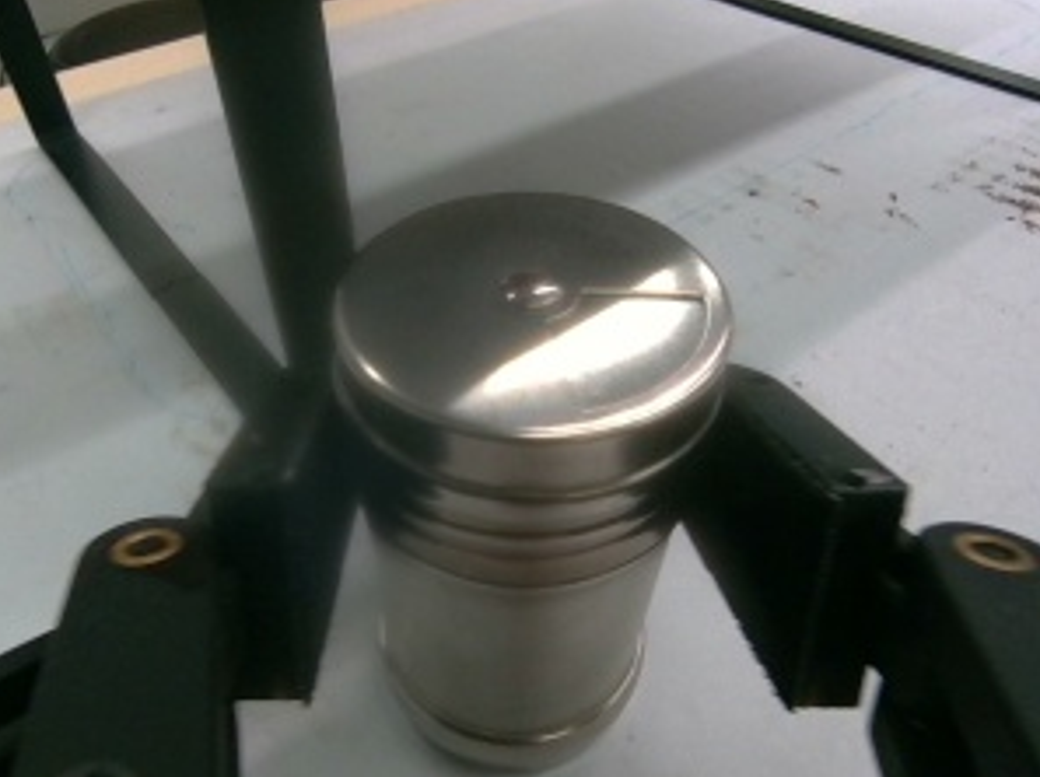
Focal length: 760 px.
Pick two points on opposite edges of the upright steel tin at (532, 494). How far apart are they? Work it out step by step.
Physical span: about 6.8 cm
Edge pixels: (532, 194), (532, 757)
Apparent span = 757 - 194 = 563 px
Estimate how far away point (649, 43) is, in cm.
32.3
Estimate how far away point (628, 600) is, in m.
0.082
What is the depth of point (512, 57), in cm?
31.7
